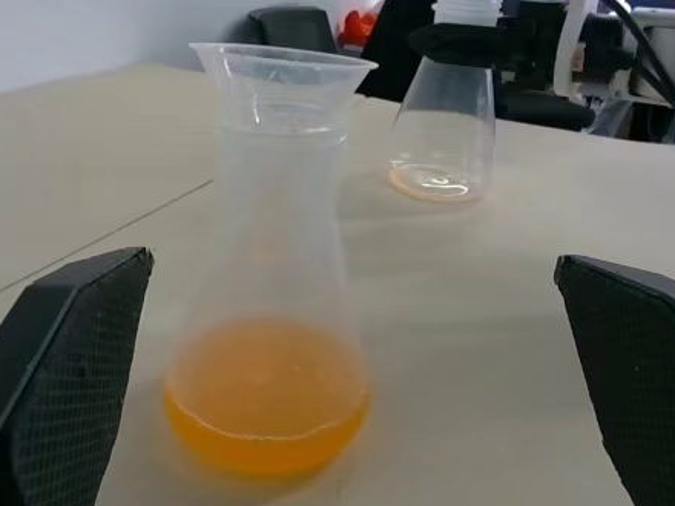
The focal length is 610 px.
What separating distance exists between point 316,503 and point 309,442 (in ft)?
0.070

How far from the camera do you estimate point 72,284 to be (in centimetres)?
7.3

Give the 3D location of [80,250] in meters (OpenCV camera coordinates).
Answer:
(-0.164, -0.001, 0.378)

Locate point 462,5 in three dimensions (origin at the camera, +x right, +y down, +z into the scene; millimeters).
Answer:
(81, -162, 391)

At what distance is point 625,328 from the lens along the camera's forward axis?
0.083 metres

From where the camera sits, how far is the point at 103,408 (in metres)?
0.079

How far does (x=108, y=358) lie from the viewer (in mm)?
80

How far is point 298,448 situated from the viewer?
0.225m

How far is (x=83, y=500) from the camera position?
0.237 ft

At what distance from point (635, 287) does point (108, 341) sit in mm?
70

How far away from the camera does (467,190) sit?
489mm

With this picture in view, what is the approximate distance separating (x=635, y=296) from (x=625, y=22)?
1.056ft

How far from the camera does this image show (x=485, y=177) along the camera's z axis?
49.4cm

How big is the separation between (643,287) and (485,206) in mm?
434

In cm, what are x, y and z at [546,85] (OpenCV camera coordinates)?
(13.0, -10.4, 37.6)

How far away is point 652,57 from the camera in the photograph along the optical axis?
13.46 inches

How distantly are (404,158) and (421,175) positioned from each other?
0.83 inches
